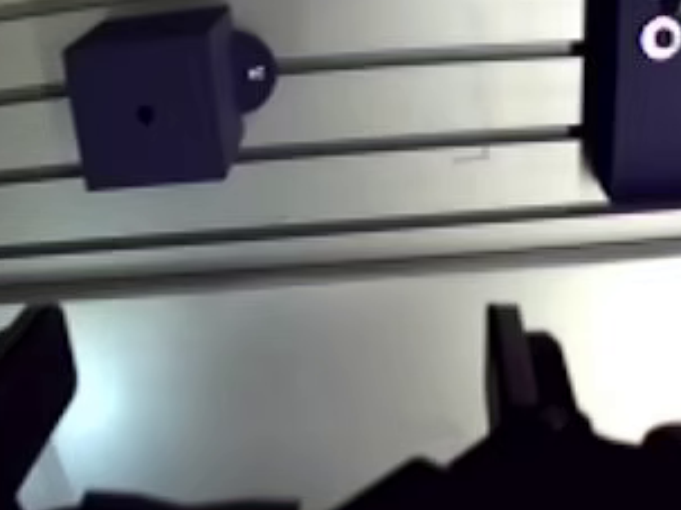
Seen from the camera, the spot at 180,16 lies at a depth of 0.433 m.
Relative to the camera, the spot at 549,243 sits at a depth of 0.517 m.
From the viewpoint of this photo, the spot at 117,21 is 0.446 m away.
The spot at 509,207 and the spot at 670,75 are 0.125 m apart.
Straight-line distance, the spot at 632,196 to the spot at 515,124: 0.082 m.
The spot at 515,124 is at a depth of 0.481 m.
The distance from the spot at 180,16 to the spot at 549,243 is 0.256 m.
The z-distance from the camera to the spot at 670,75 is 0.459 m.
